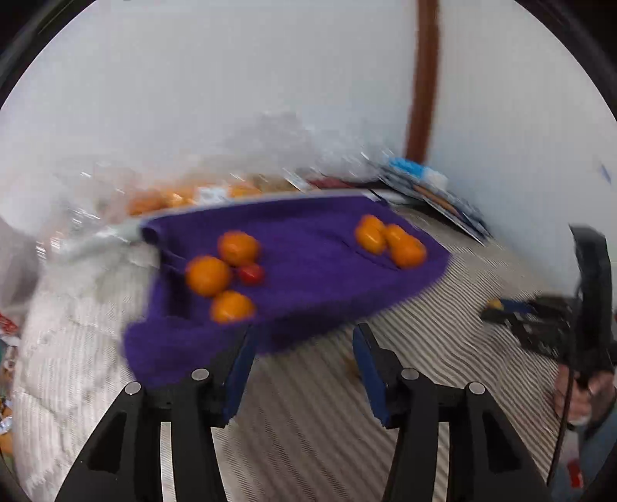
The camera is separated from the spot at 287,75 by thirty-eight centimetres.
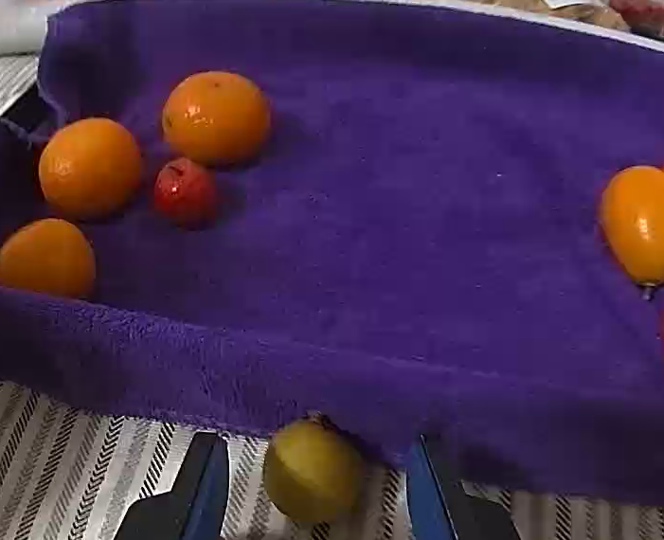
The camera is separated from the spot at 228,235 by twenty centimetres.
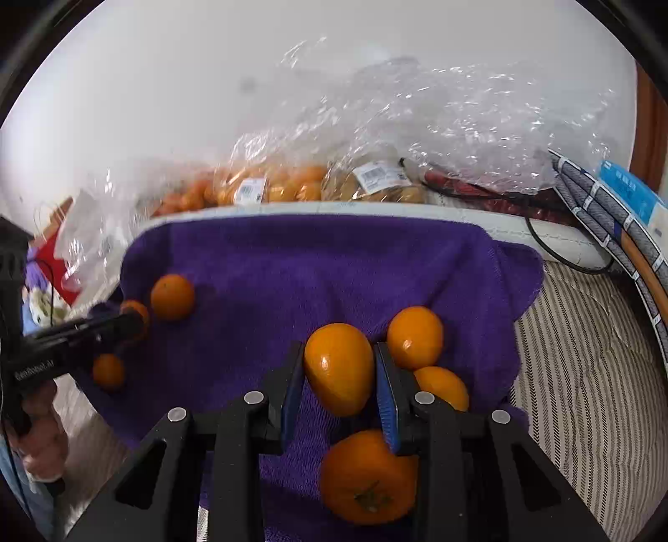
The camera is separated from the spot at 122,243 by twenty-five centimetres.
